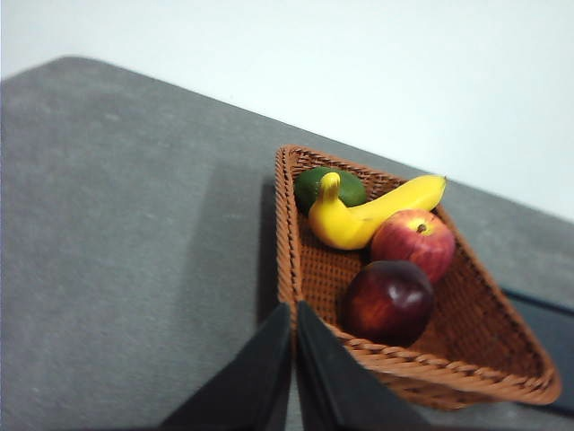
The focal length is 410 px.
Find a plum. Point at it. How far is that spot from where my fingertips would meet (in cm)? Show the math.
Where the fingertips would meet: pixel (297, 314), depth ≈ 12.3 cm
Plum: pixel (387, 303), depth ≈ 27.8 cm
Ahead = object depth - fingertip depth = 27.8 - 12.3 = 15.5 cm
Right of the fingertips ≈ 6.3 cm
Down from the fingertips ≈ 3.0 cm
Distance = sqrt(ahead^2 + right^2 + down^2) = sqrt(15.5^2 + 6.3^2 + 3.0^2) = 17.0 cm
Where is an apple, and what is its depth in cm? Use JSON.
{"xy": [414, 245], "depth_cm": 34.0}
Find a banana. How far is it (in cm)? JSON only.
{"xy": [363, 216], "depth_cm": 38.6}
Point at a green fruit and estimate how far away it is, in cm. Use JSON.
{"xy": [309, 188], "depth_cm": 41.2}
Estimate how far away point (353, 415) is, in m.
0.069
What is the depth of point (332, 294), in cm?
34.1
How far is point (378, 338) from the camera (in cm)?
28.5
